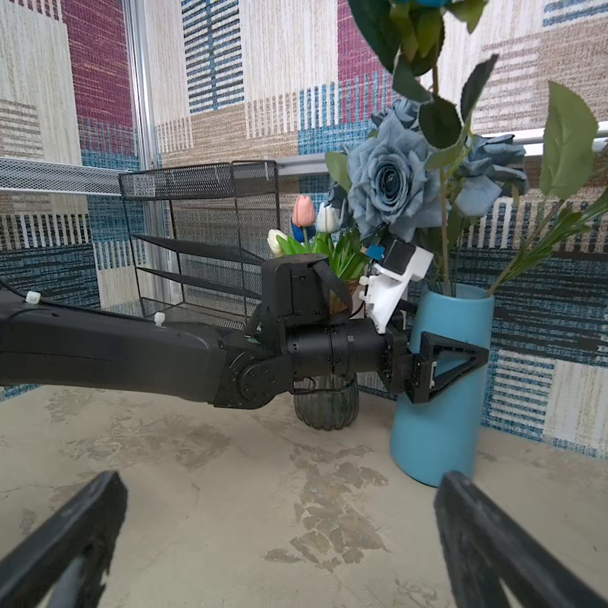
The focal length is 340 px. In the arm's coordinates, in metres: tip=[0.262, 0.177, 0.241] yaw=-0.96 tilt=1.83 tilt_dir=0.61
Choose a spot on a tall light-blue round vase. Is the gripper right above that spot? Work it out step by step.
Tall light-blue round vase: pixel (436, 437)
Spot straight below the gripper: below the image
Gap right in the image: about 0.175 m
Gap up in the image: about 0.261 m
Image right, in the arm's axes = (cos(yaw), sin(yaw)) = (cos(-0.96), sin(-0.96)) = (0.574, -0.819)
Image up, in the arm's axes = (-sin(yaw), cos(yaw)) = (0.819, 0.574)
Move = gap right * image right + gap up * image up = 0.175 * (0.574, -0.819) + 0.261 * (0.819, 0.574) = (0.314, 0.006) m
Target = tip + move = (0.262, 0.177) + (0.314, 0.006) = (0.576, 0.183) m
Distance to move = sqrt(0.314^2 + 0.006^2) = 0.314 m
Lined up (within 0.02 m)? 0.314 >= 0.02, so no
